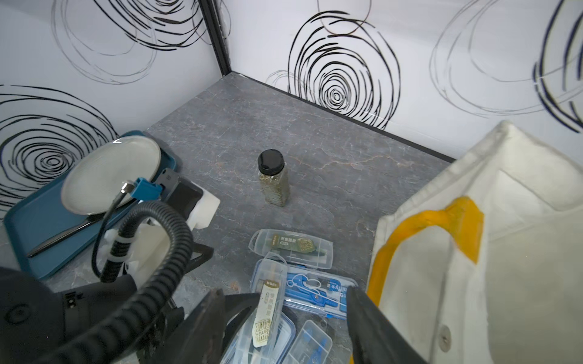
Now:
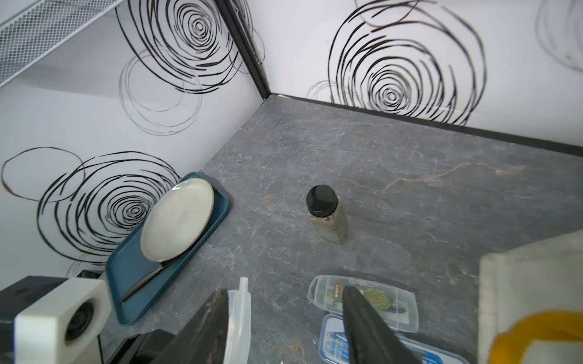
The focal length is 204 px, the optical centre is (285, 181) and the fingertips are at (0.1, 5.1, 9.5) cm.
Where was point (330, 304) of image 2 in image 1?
[267, 251]
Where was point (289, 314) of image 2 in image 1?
[230, 262]
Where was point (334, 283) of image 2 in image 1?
[273, 235]
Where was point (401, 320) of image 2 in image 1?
[320, 261]
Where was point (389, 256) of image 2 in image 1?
[318, 217]
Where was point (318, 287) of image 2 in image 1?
[258, 238]
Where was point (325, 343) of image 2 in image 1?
[257, 280]
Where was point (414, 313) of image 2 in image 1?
[330, 255]
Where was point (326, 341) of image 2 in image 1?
[258, 279]
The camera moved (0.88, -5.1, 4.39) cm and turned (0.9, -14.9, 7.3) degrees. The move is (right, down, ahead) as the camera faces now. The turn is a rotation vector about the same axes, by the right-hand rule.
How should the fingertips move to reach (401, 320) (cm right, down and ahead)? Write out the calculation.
Match in image 1: (320, 261)
Lens distortion: small
Without the rotation = (320, 261) rotated by (-0.9, 14.9, -7.3) degrees = (390, 263)
Parallax in y = 263 - 320 = -57 px
Pixels from centre = 263 - 181 = 82 px
Depth = (focal length * move down - pixels from centre * move ahead) / parallax = (204 * (-5.1) - 82 * 4.39) / (-57) = (-1040.4 - 359.98) / (-57) = -1400.38 / (-57) = 24.6 cm
Right of the camera ~ 14.1 cm
Down from the camera ~ 15.8 cm
From the fingertips = (right, down, depth) - fingertips = (14.1, 15.8, 24.6) - (0.1, 5.1, 9.5) = (14.0, 10.7, 15.1) cm
Between the fingers? no
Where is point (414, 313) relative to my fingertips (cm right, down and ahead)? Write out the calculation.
Match in image 1: (330, 255)
Lens distortion: small
Without the rotation = (330, 255) rotated by (-0.9, 14.9, -7.3) degrees = (402, 256)
Parallax in y = 256 - 313 = -57 px
Pixels from centre = 256 - 181 = 75 px
Depth = (focal length * move down - pixels from centre * move ahead) / parallax = (204 * (-5.1) - 75 * 4.39) / (-57) = (-1040.4 - 329.25) / (-57) = -1369.65 / (-57) = 24.0 cm
Right of the camera ~ 15.3 cm
Down from the camera ~ 14.5 cm
From the fingertips = (right, down, depth) - fingertips = (15.3, 14.5, 24.0) - (0.1, 5.1, 9.5) = (15.2, 9.4, 14.5) cm
Between the fingers? no
